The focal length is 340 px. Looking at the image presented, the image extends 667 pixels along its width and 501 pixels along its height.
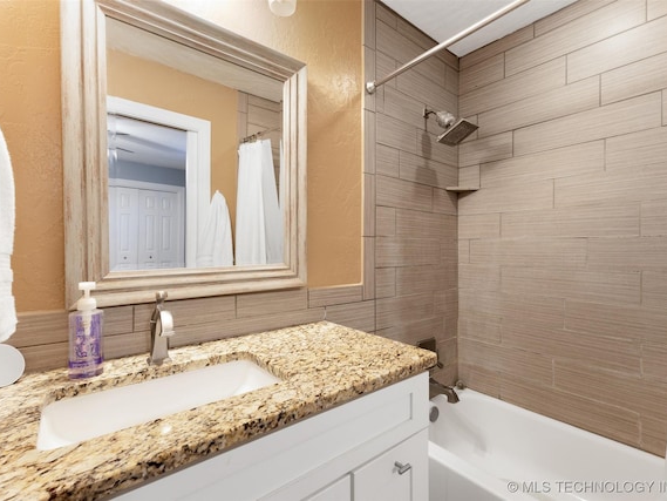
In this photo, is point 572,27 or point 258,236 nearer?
point 258,236

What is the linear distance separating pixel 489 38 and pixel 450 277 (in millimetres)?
1377

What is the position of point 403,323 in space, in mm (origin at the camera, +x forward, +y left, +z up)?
(1725, -367, -376)

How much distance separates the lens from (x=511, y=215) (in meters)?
1.81

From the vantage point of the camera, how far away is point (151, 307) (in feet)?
3.32

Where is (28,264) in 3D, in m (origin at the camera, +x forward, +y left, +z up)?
(0.87, 0.76, -0.04)

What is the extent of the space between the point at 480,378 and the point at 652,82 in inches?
64.8

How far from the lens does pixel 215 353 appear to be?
3.25 ft

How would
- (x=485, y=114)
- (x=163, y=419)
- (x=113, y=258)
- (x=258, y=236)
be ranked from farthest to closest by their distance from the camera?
(x=485, y=114), (x=258, y=236), (x=113, y=258), (x=163, y=419)

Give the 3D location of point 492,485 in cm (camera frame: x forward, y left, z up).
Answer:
(111, -54, -79)

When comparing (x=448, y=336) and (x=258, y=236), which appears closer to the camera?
(x=258, y=236)

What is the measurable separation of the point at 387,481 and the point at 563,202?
59.6 inches

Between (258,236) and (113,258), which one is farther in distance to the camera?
(258,236)

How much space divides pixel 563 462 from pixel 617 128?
61.9 inches

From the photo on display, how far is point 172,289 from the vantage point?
1052mm

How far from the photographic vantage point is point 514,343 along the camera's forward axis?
1802mm

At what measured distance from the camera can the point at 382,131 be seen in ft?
5.33

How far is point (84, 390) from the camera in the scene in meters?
0.79

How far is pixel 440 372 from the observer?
1.95 metres

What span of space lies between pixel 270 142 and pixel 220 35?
14.5 inches

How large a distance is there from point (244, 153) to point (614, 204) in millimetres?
1607

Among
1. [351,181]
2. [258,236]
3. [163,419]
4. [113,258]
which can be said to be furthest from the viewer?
[351,181]

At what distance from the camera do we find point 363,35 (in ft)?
5.08
